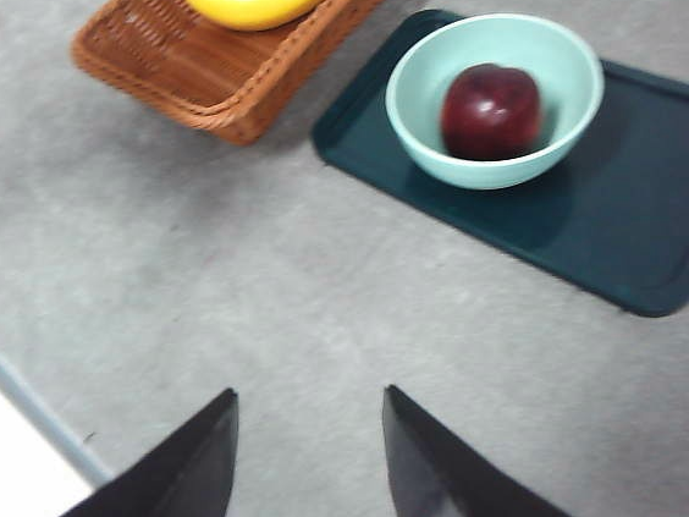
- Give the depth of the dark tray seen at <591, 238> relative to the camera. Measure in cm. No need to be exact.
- 33 cm
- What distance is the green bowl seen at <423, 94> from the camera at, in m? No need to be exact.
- 0.37 m
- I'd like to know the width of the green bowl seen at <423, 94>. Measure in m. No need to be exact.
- 0.12 m
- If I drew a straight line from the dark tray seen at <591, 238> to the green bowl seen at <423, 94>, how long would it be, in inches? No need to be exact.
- 6 in
